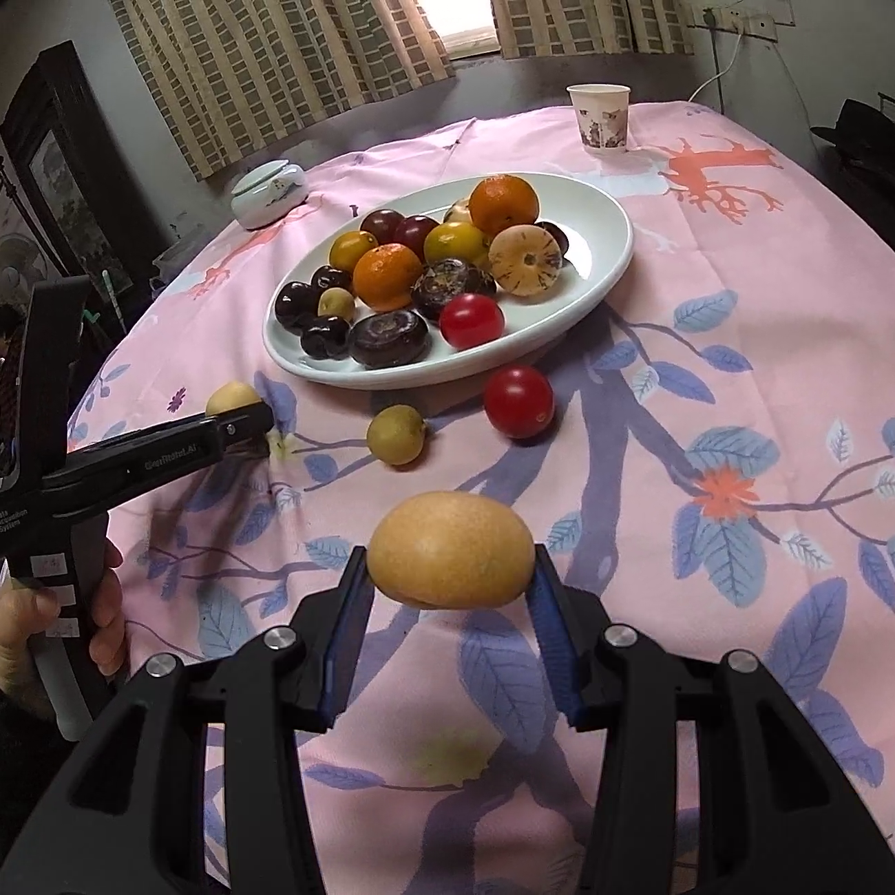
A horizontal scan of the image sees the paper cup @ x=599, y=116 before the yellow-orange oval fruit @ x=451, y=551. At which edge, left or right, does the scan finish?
left
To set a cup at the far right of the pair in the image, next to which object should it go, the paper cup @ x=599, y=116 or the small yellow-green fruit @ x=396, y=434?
the paper cup
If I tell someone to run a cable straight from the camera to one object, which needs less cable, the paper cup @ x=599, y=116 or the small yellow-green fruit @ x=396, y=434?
the small yellow-green fruit
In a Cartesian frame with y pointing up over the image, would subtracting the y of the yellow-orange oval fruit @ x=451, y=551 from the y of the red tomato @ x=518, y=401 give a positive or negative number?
positive
